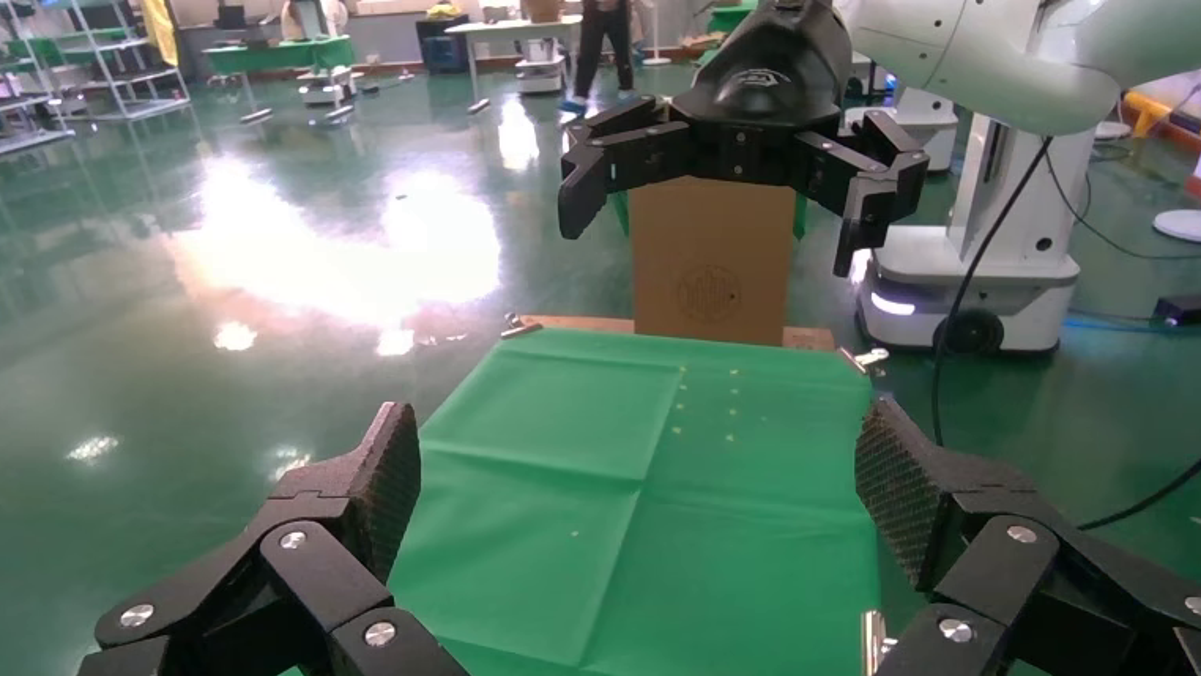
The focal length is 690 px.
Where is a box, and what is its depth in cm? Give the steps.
Position in the image: (710, 229)
Endpoints: (632, 252), (789, 266)
Apparent size = √((789 - 632)² + (266 - 252)²) = 158 px
True size ≈ 38.7 cm
Distance from the camera = focal length · true size / apparent size = 690 · 38.7 / 158 = 169.0 cm
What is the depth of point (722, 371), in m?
1.036
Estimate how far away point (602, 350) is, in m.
1.078
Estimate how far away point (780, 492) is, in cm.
81.7
